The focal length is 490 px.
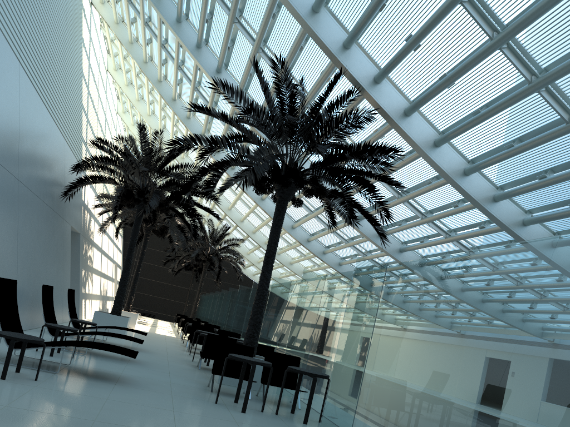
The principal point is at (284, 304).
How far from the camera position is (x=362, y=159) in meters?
10.5

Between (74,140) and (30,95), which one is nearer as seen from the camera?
(30,95)

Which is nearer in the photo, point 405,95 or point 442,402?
point 442,402

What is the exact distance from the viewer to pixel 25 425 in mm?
4214

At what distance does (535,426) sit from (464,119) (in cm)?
803

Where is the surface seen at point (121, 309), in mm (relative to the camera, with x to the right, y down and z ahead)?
(-5104, 178, 15163)

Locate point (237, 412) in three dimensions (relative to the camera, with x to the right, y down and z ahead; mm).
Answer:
(-685, 1583, 7070)

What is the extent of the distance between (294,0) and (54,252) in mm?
9272

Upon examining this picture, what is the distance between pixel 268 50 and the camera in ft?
43.2

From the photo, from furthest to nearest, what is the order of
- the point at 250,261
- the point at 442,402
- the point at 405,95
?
the point at 250,261
the point at 405,95
the point at 442,402

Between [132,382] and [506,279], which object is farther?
[132,382]

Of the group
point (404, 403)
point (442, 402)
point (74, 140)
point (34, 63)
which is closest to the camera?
point (442, 402)

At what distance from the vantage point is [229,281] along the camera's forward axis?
4069 centimetres

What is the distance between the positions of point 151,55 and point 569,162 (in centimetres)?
1805

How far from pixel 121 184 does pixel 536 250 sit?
1395cm

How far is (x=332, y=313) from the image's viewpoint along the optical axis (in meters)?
9.28

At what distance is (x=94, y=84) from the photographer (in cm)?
2181

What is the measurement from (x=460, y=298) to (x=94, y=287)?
20.1 metres

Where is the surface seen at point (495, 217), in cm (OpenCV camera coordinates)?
(487, -199, 1124)

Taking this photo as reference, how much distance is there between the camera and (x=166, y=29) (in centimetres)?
1760

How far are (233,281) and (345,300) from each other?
32500 mm

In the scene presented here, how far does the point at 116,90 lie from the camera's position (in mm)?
31434

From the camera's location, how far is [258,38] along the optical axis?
1243 cm
